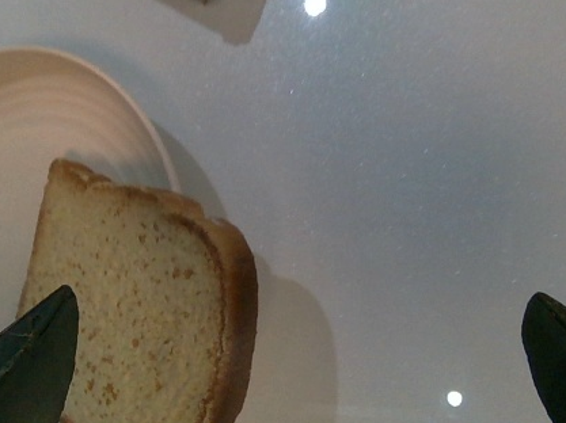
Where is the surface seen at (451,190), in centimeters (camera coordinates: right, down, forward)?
(7.2, -0.9, 23.7)

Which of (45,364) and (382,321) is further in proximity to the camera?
(382,321)

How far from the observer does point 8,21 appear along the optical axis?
0.316 metres

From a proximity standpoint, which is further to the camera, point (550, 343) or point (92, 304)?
point (92, 304)

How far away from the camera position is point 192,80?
27.6 cm

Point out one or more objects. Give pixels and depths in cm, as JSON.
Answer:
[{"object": "bread", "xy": [147, 319], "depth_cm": 20.6}]

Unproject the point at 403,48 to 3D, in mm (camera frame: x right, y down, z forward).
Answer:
(55, -75, 246)

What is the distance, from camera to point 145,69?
284 mm

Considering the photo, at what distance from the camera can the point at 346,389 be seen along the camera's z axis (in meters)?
0.243

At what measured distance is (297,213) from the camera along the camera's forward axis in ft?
0.837

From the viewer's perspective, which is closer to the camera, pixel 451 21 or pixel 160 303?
pixel 160 303

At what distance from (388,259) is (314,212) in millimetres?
40

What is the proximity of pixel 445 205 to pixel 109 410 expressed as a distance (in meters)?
0.162

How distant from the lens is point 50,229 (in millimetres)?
251

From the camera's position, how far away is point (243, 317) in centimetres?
18.7

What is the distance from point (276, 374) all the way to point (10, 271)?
0.156 m

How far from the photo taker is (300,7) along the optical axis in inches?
10.32

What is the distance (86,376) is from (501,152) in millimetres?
198
